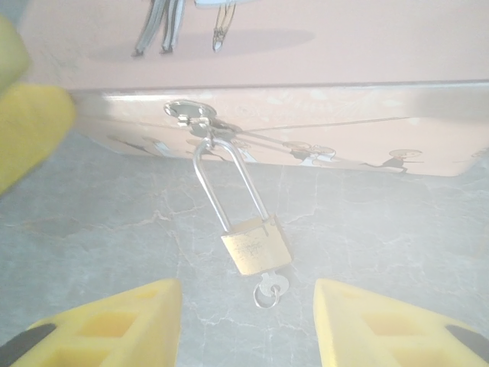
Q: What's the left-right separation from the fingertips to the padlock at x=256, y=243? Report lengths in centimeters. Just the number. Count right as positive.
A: 0.4
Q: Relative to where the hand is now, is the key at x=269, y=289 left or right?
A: right
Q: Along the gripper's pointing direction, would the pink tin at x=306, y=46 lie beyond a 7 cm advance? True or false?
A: False.
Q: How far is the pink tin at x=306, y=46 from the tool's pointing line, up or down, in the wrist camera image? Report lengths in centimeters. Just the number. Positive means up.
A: 6.9
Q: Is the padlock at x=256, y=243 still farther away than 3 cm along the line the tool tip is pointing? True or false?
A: True.
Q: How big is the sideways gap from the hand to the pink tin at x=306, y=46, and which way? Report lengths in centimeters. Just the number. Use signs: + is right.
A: 1.9
